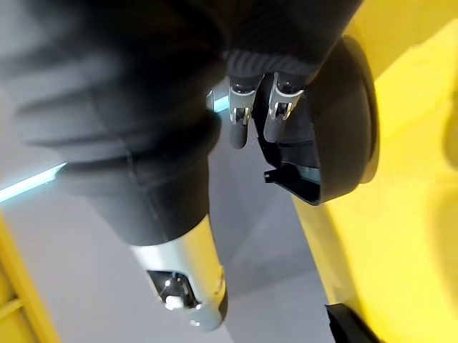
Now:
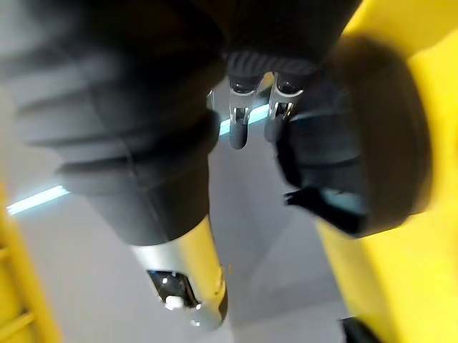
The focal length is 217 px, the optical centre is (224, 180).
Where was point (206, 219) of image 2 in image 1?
on the gripper
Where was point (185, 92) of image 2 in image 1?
on the gripper
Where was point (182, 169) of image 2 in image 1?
on the gripper
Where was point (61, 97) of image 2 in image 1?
on the gripper
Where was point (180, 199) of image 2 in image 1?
on the gripper
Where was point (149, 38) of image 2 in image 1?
on the gripper
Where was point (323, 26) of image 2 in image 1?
on the gripper
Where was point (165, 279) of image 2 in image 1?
on the gripper
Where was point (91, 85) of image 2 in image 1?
on the gripper
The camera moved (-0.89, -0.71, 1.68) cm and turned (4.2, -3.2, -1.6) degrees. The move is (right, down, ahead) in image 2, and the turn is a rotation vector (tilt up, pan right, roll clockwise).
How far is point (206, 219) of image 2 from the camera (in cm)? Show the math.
Same point in image 1: it moves with the camera, so can't triangulate
Depth by eye: about 8.2 cm
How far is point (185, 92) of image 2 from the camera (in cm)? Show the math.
Same point in image 1: it moves with the camera, so can't triangulate
Depth by eye: about 5.0 cm
